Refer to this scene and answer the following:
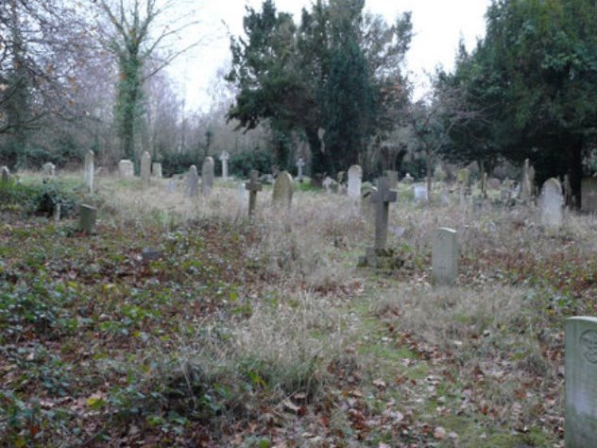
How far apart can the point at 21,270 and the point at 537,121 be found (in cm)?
1877

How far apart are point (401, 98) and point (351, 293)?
24626 millimetres

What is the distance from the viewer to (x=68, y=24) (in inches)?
482

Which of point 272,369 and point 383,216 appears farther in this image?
point 383,216

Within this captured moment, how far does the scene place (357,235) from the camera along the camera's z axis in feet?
48.7

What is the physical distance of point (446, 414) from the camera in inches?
223

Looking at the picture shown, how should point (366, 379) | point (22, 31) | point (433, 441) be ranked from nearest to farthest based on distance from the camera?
point (433, 441)
point (366, 379)
point (22, 31)

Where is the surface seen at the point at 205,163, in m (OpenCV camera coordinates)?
(-3.58, -2.34, 26.03)

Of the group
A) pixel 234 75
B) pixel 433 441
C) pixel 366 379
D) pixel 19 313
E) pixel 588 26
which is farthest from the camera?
pixel 234 75

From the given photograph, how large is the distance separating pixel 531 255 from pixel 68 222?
949 cm

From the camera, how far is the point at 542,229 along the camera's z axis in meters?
15.1

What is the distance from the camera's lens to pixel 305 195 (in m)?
24.0

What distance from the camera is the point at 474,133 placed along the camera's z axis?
26242mm

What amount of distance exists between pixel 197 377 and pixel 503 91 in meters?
21.1

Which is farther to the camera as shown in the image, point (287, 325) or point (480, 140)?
point (480, 140)

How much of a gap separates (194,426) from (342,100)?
2824 cm

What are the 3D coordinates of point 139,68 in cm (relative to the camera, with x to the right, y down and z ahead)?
(-845, -833, 3601)

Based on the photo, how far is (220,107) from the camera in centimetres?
5522

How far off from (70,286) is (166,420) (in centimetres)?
396

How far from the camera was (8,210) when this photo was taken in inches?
635

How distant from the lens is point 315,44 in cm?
3446

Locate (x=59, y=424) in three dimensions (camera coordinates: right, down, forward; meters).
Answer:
(-1.66, 1.41, 4.84)
